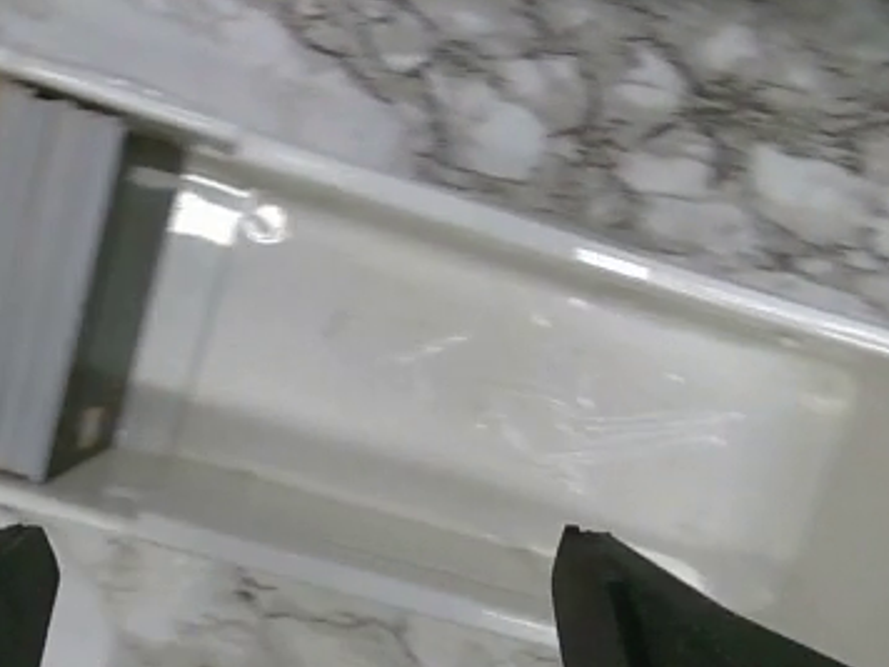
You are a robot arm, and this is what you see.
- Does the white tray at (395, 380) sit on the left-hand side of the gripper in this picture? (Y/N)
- N.
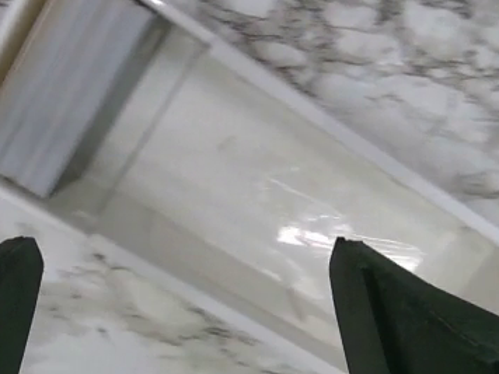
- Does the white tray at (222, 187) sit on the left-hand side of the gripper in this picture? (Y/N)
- N.
